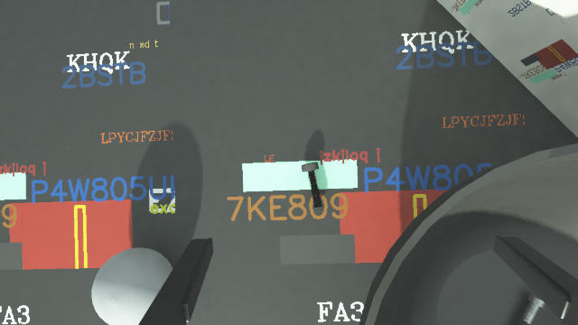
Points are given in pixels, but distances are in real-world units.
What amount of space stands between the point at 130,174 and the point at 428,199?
172mm

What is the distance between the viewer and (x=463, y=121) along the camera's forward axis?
187 millimetres

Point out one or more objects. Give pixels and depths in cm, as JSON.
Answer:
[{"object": "bolt", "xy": [312, 182], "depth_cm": 18.5}, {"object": "ball", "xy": [129, 285], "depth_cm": 15.9}]

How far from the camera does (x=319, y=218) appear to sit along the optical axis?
0.191 meters

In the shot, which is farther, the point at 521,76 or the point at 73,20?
the point at 73,20

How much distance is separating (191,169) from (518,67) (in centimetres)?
18.7

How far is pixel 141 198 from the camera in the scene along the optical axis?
0.650 ft

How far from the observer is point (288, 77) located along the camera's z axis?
194 mm

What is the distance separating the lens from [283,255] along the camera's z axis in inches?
7.56

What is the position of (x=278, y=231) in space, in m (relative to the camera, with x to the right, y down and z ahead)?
(-0.006, 0.040, 0.193)

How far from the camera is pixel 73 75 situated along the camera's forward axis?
20.3 centimetres

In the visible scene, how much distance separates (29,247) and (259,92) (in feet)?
0.547

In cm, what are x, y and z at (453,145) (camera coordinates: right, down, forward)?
(9.2, -0.9, 18.7)

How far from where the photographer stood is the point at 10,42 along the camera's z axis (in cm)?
20.6

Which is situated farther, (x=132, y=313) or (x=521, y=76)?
(x=521, y=76)

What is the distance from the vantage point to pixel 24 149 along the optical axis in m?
0.204

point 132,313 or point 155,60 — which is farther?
point 155,60

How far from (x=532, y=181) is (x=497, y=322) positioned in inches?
3.21
